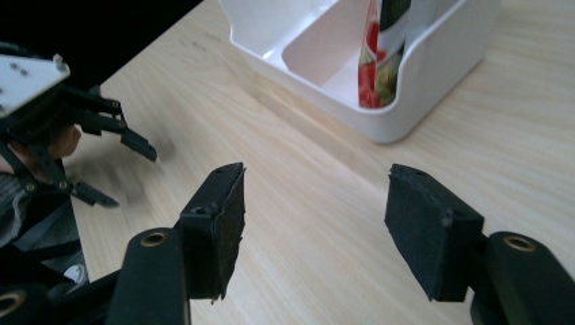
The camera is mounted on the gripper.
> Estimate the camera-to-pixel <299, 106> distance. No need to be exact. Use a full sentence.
The range from the camera to pixel <299, 106> is 300 millimeters.
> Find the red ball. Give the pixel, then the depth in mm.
There isn't a red ball in this view.
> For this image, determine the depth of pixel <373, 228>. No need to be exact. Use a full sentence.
The distance between the lens and pixel <373, 228> is 207 millimeters.
